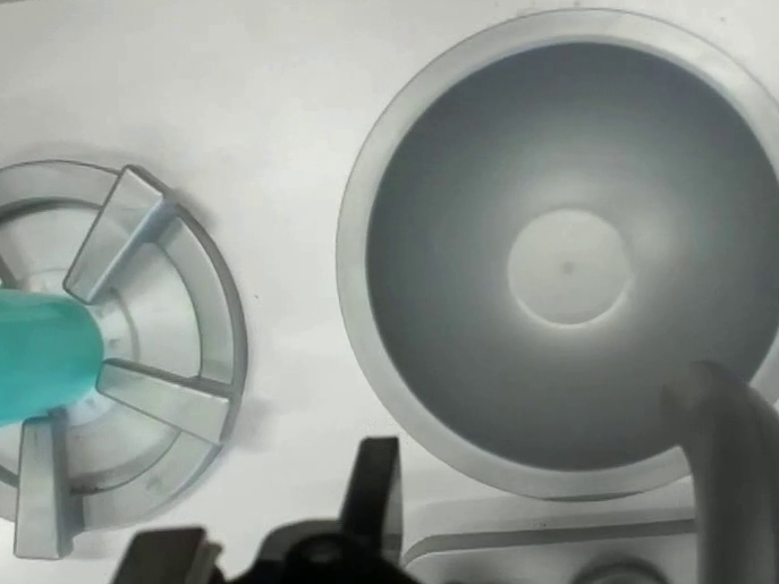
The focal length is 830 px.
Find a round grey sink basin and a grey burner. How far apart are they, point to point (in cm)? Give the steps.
Round grey sink basin: pixel (577, 424), depth ≈ 29.2 cm
Grey burner: pixel (220, 312), depth ≈ 28.5 cm
Difference across the image ≈ 12.9 cm
Depth difference = 29.2 - 28.5 = 0.7 cm
Total distance = sqrt(difference across the image^2 + depth difference^2) = sqrt(12.9^2 + 0.7^2) = 12.9 cm
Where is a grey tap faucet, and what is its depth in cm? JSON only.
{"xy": [753, 504], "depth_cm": 12.8}
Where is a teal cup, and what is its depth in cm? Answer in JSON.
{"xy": [40, 350], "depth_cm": 24.8}
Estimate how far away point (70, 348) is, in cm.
26.7
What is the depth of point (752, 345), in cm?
27.5
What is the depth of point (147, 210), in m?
0.274
